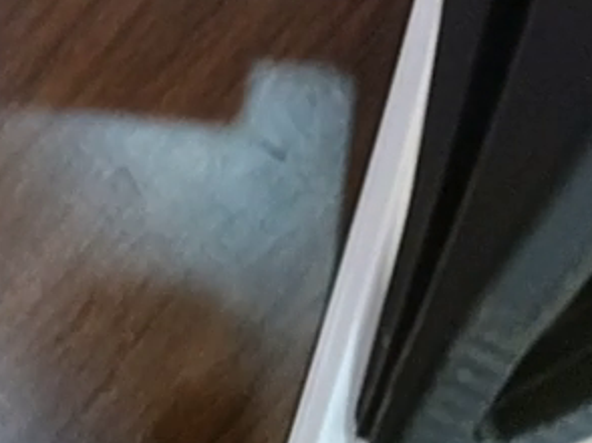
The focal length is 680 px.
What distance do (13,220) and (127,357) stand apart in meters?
0.03

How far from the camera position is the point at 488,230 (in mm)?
63

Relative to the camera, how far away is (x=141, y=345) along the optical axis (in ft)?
0.37

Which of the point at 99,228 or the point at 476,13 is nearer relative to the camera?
the point at 476,13

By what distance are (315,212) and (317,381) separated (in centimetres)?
3.0

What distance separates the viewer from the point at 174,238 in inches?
4.54

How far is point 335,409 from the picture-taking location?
0.329 feet

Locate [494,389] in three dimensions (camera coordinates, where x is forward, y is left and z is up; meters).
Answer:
(0.072, -0.022, -0.019)

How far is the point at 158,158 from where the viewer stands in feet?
0.38

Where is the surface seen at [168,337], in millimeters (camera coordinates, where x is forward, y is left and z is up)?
(115, 22, -20)

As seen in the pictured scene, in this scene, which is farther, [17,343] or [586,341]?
[17,343]

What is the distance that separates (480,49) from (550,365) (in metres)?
0.04

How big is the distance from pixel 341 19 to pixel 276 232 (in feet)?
0.14

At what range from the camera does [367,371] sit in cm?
9.2

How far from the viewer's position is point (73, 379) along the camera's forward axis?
111 millimetres

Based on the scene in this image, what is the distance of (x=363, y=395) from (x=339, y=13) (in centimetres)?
7.0

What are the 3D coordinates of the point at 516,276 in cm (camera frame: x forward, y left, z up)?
(6.0, -2.0, -0.5)

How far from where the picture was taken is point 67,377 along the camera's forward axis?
111 mm

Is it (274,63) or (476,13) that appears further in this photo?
(274,63)

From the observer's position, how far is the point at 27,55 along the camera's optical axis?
0.367 ft

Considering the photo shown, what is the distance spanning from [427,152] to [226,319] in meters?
0.05
